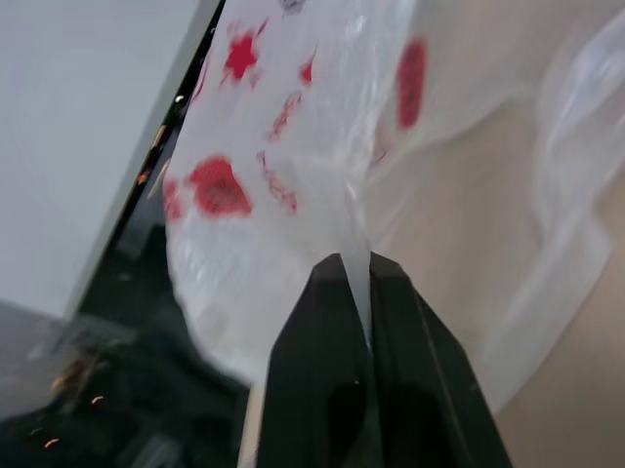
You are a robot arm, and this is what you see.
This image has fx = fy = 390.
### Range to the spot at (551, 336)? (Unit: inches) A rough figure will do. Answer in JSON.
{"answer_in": 6}

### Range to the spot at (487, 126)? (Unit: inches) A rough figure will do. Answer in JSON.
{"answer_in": 7}

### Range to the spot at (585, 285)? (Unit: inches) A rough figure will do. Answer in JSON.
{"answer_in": 5}

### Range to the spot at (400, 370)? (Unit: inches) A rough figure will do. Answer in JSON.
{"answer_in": 2}

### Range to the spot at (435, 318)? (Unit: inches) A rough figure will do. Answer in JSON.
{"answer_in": 3}

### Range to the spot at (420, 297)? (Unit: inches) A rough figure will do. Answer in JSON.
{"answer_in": 3}

